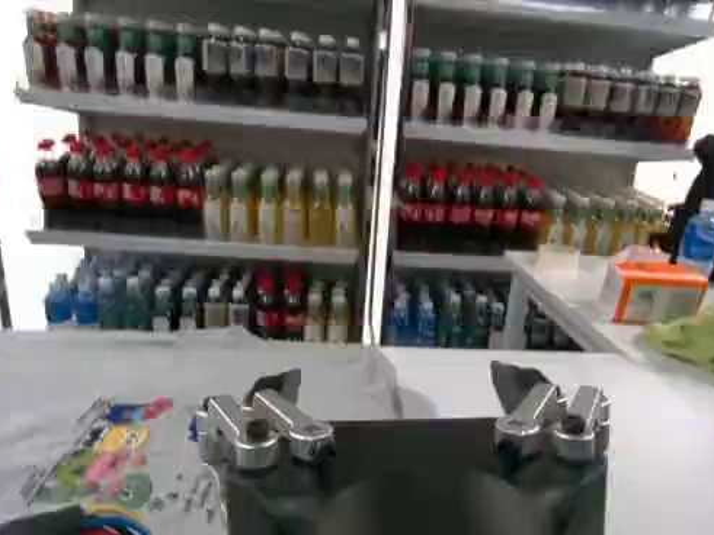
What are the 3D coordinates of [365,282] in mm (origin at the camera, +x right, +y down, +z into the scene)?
(26, 41, 1290)

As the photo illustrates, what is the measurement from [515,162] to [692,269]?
84.5cm

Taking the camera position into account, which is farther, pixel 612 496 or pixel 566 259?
pixel 566 259

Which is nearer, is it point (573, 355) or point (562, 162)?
point (573, 355)

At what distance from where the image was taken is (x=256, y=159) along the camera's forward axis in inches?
64.55

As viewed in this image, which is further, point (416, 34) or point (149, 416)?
point (416, 34)

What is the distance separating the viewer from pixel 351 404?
0.511 m

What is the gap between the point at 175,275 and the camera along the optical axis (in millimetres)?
1510

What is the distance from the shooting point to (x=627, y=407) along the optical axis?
53.8 centimetres

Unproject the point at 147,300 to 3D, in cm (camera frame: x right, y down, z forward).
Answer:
(-59.9, 9.5, 141.8)

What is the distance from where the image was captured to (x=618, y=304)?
0.793m

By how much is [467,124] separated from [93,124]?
1184 mm

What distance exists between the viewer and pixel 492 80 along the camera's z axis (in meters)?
1.304

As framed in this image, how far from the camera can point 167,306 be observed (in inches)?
55.55

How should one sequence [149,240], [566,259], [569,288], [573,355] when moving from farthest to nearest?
[149,240] > [566,259] > [569,288] > [573,355]

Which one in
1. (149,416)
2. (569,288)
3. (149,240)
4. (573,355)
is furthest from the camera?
(149,240)

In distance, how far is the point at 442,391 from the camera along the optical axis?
1.803ft

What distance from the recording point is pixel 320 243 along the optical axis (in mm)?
1381

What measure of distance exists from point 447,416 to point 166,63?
1.193m

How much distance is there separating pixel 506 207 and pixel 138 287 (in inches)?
42.29

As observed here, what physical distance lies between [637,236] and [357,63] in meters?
0.960

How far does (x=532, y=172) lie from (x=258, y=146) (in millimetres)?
943

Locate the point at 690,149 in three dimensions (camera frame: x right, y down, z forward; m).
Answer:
(0.970, -0.345, 1.335)
